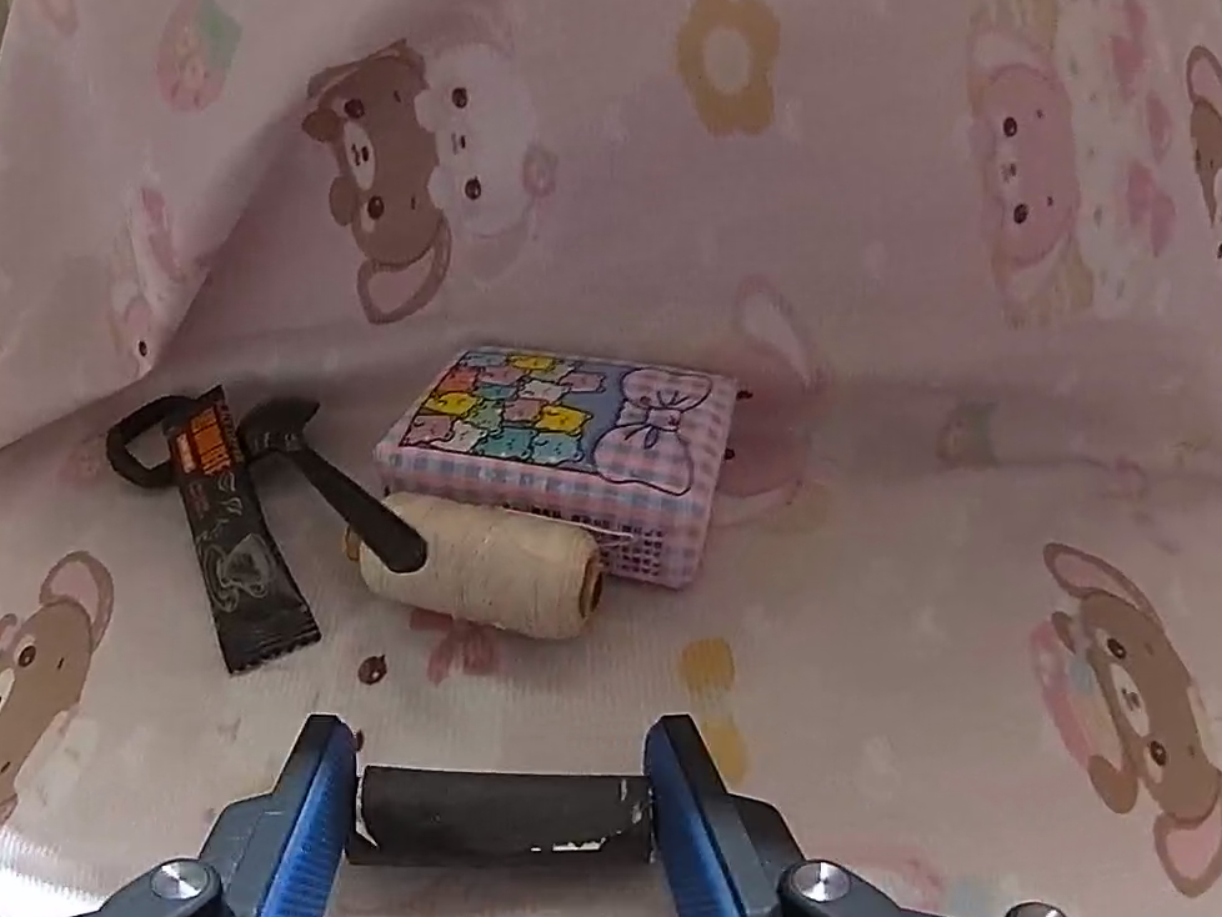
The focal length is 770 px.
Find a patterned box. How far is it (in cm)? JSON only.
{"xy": [609, 446], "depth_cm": 16.0}
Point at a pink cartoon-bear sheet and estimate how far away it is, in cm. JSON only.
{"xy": [802, 63], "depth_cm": 14.1}
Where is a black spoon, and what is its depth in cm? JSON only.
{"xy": [275, 430], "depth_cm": 20.1}
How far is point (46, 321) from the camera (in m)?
0.202
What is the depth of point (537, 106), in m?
0.166
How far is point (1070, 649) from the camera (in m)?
0.141
